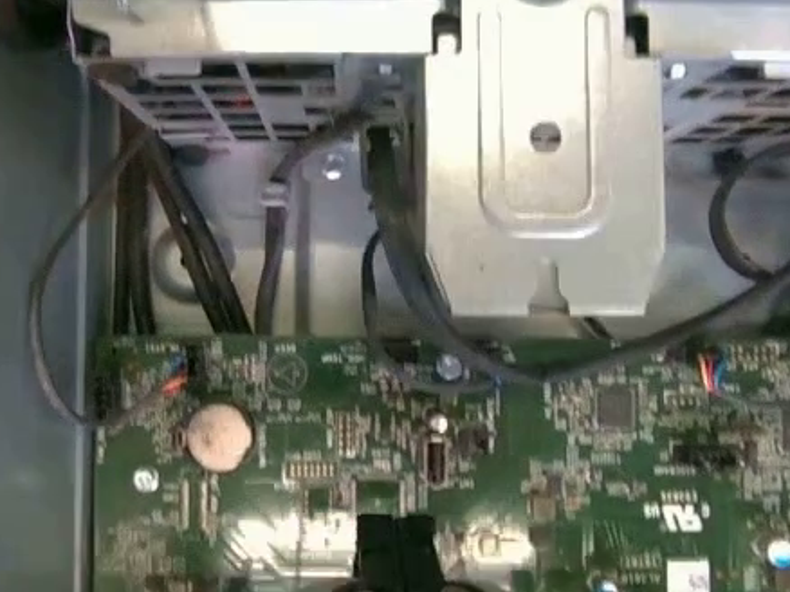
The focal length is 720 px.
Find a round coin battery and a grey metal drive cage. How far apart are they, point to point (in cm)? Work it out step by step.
Round coin battery: at (217, 439), depth ≈ 21.6 cm
Grey metal drive cage: at (545, 127), depth ≈ 14.4 cm
Difference across the image ≈ 11.3 cm
Depth difference = 21.6 - 14.4 = 7.2 cm
Straight-line distance = √(difference across the image² + depth difference²) = √(11.3² + 7.2²) = 13.4 cm
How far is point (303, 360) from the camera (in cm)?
22.3
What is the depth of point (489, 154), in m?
0.144
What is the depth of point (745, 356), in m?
0.223
